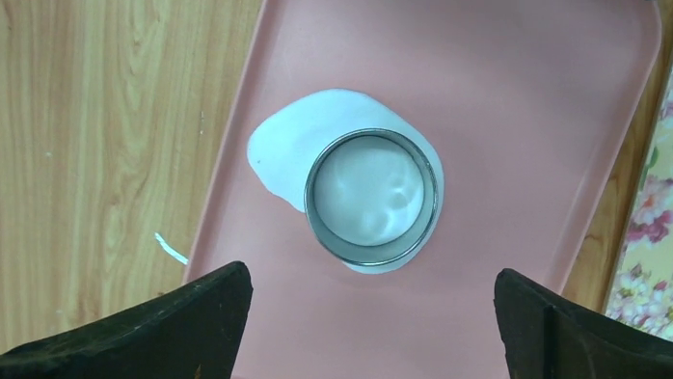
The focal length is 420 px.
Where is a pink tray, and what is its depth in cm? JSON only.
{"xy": [522, 113], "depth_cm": 25.1}
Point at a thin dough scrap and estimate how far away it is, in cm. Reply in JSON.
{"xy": [171, 250], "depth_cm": 24.4}
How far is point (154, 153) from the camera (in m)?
0.234
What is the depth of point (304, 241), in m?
0.250
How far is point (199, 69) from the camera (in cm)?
22.9
